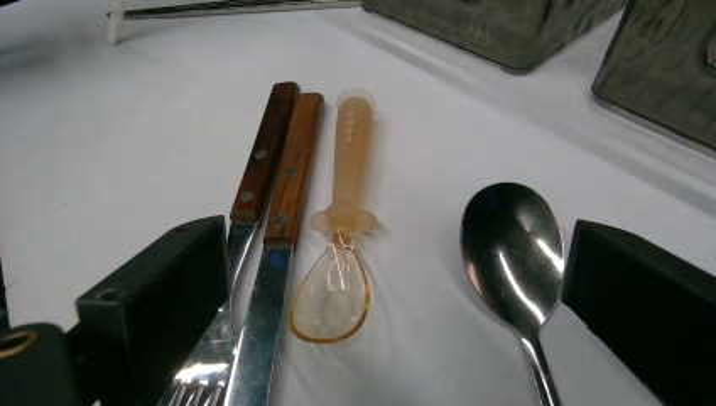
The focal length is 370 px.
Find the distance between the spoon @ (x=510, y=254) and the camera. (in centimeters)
I'd estimate 12.3 centimeters.
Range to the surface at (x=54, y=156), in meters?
Maybe 0.221 meters.
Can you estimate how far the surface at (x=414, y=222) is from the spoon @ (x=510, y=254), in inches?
I get 1.6 inches.
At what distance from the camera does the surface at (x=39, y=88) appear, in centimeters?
Roughly 27.9 centimeters from the viewpoint.
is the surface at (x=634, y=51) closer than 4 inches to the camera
no
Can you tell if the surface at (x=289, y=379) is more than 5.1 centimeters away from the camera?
yes
